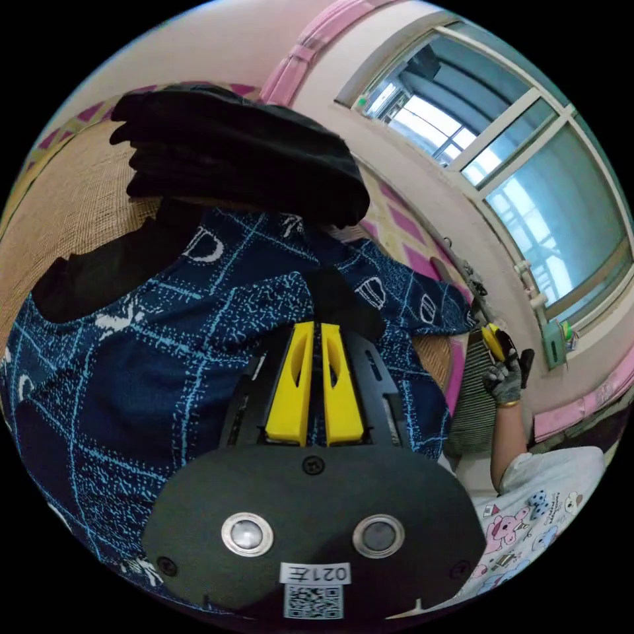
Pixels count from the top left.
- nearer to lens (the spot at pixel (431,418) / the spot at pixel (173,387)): The spot at pixel (173,387).
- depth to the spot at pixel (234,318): 15.8 centimeters.
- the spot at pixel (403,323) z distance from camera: 25.6 centimeters.
